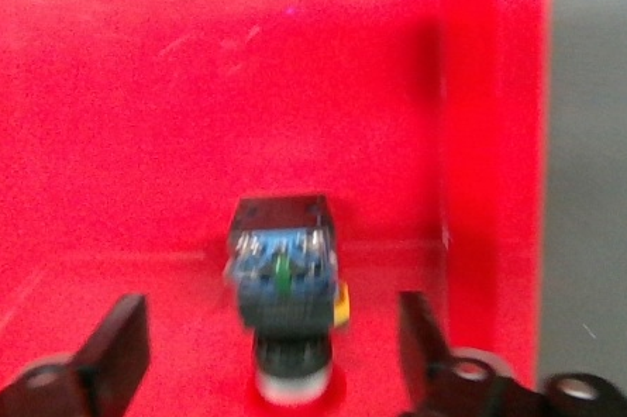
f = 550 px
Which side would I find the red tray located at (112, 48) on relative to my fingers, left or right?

That's left.

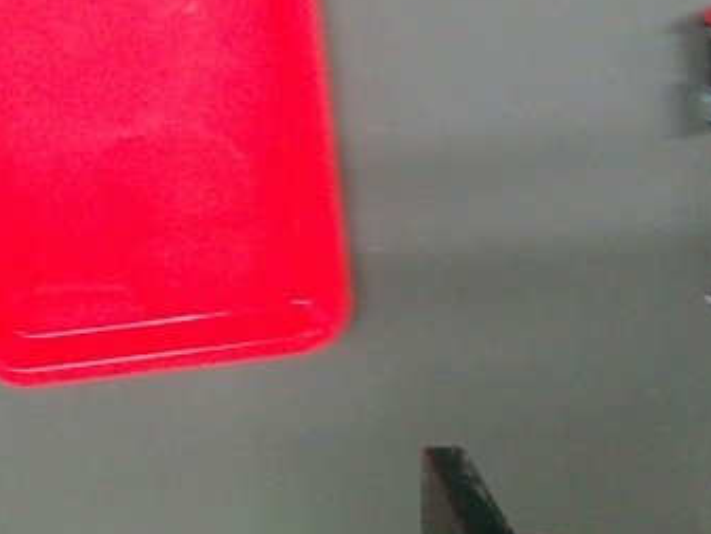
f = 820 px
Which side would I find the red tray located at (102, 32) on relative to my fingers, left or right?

That's left.

